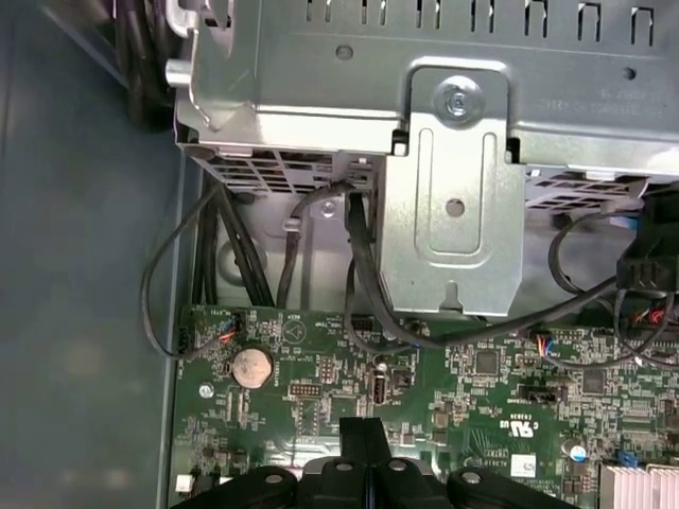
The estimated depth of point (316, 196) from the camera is 215 millimetres.
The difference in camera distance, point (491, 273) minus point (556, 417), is -80 millimetres.
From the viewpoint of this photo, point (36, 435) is 117 millimetres away.
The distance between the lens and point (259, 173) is 187 millimetres.
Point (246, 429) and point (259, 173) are 132 millimetres apart.
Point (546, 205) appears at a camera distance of 219 millimetres.
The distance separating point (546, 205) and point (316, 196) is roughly 120 millimetres.
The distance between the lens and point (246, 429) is 218 millimetres.
